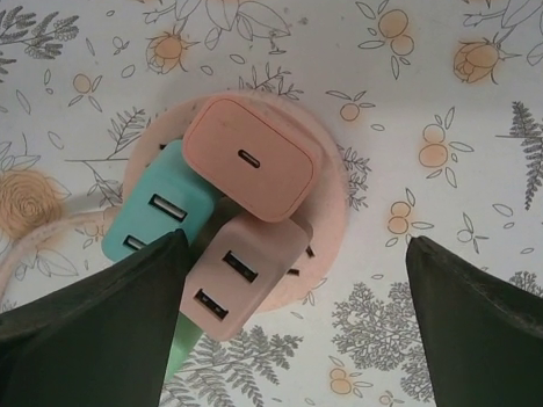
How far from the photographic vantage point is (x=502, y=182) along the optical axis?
200 millimetres

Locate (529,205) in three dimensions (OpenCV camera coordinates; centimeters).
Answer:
(11.8, 0.1, 20.1)

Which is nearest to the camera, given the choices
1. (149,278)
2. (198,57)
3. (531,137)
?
(149,278)

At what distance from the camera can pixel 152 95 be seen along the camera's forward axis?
224 mm

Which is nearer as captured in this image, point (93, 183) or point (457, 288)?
point (457, 288)

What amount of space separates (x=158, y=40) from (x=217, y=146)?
0.099 m

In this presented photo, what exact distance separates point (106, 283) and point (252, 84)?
0.134m

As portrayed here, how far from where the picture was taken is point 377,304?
23.0cm

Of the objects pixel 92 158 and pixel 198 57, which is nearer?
pixel 198 57

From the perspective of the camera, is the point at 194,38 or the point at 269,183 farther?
the point at 194,38

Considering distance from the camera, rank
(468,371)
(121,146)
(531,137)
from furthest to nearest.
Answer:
1. (121,146)
2. (531,137)
3. (468,371)

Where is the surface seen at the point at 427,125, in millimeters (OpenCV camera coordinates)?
(70, -35, 201)

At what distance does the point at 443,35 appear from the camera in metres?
0.189

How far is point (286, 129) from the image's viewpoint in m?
0.141

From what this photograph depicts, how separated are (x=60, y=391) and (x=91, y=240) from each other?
18.9 centimetres

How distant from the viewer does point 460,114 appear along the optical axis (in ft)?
0.644

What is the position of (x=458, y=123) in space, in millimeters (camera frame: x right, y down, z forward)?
(84, -36, 197)

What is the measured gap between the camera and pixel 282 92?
0.689 ft

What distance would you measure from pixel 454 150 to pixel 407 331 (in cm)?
9.5

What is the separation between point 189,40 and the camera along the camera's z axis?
0.212 m

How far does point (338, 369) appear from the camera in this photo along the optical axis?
24.5cm

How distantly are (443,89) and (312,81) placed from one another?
0.058 meters
